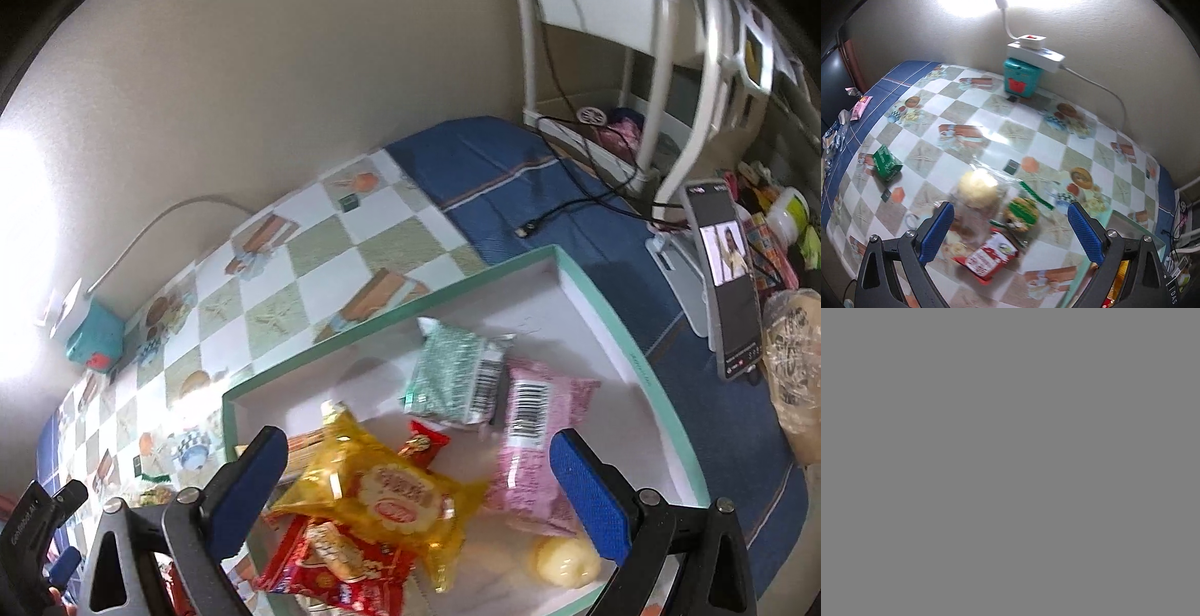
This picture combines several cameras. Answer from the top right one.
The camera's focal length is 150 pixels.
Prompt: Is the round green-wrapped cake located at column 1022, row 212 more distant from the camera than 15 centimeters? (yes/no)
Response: Yes

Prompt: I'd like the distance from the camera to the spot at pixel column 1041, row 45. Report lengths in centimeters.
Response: Around 21.6 centimeters.

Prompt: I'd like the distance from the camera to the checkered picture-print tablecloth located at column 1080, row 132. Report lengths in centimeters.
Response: I'd say 30.4 centimeters.

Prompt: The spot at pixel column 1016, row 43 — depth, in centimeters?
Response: About 23.3 centimeters.

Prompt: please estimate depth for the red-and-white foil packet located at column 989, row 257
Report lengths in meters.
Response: About 0.161 meters from the camera.

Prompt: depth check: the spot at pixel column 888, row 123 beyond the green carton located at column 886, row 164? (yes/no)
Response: Yes

